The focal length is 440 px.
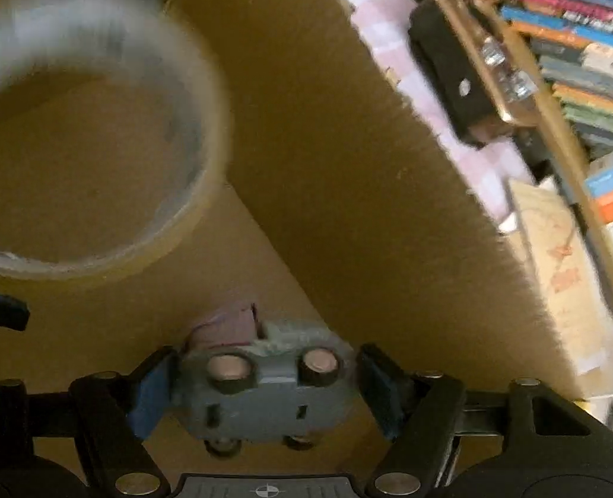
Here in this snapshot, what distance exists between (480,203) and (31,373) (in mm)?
172

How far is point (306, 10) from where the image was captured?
13.1 centimetres

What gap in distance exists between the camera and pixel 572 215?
0.41 meters

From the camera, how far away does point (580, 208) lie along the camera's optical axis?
1.340ft

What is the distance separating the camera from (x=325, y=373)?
108 millimetres

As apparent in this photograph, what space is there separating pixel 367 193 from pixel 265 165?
0.05 metres

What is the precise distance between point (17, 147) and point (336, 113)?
0.14m

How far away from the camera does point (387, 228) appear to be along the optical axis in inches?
6.22

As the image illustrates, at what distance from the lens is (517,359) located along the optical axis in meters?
0.14

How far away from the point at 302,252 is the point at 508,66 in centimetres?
25.5

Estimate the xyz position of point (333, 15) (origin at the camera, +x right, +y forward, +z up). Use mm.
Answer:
(10, 126, 73)

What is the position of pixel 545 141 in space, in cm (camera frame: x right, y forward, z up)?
(24.8, 40.0, 10.9)

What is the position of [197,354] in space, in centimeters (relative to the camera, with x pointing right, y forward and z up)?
(-2.8, 11.1, -2.8)

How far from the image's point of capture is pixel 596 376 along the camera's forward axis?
0.36 metres

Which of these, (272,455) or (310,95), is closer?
(310,95)

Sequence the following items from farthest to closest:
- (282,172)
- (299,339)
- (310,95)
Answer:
1. (282,172)
2. (310,95)
3. (299,339)

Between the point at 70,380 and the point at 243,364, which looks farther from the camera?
the point at 70,380

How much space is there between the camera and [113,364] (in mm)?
162

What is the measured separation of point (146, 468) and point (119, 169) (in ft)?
0.52

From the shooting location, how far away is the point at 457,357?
0.537ft

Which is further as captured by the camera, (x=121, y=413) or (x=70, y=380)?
(x=70, y=380)

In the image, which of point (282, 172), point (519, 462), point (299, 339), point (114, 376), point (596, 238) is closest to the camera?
point (519, 462)

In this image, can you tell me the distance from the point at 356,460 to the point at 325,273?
94 mm
